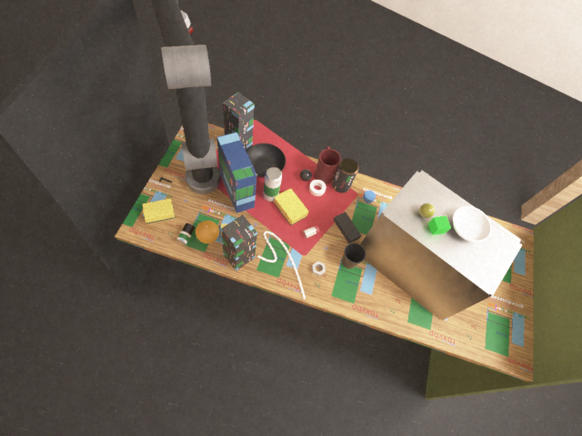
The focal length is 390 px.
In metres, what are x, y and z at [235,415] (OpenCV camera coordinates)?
(-0.238, 0.855, 1.682)

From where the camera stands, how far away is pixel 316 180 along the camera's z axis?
1.361m

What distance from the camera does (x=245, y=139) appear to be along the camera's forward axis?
1.337 meters

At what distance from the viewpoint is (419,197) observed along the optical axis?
107.4cm

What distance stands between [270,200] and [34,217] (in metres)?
1.420

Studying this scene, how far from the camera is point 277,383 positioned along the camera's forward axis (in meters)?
1.761

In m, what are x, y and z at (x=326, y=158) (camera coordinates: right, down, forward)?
(0.122, -0.208, 1.359)

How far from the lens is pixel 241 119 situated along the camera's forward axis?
122.9cm

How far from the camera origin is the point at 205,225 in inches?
46.55

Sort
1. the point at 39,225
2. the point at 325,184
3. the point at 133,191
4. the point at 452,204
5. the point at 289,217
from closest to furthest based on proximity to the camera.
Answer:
the point at 452,204, the point at 289,217, the point at 325,184, the point at 133,191, the point at 39,225

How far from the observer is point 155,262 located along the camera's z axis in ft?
6.410

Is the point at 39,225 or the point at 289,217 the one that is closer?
the point at 289,217

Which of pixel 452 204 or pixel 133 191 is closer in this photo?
pixel 452 204

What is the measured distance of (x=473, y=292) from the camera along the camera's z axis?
3.276ft

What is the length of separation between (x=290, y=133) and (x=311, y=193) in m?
1.178

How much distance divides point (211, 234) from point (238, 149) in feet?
0.888

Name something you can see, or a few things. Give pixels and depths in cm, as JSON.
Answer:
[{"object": "can", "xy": [272, 183], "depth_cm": 122.0}, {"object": "sponge", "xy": [290, 206], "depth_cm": 128.0}, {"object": "mug", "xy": [325, 170], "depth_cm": 130.7}, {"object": "box", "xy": [236, 172], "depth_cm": 112.5}]

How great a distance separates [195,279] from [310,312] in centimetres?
59.8
